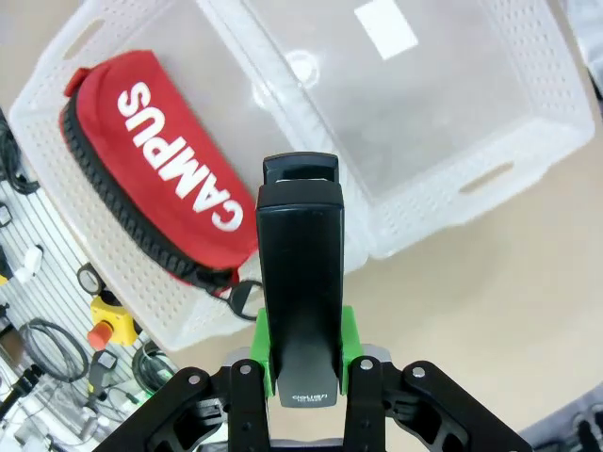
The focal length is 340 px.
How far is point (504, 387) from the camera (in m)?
0.395
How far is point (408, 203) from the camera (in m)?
0.275
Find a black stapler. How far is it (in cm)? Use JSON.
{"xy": [300, 282], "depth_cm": 10.6}
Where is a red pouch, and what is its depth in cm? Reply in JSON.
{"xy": [160, 160], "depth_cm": 24.7}
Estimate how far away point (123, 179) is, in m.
0.214
